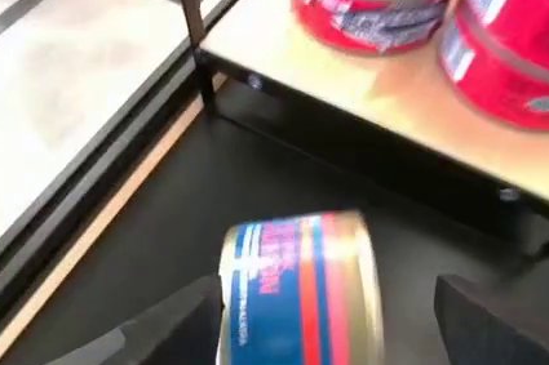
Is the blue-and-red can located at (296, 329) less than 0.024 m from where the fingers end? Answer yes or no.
yes
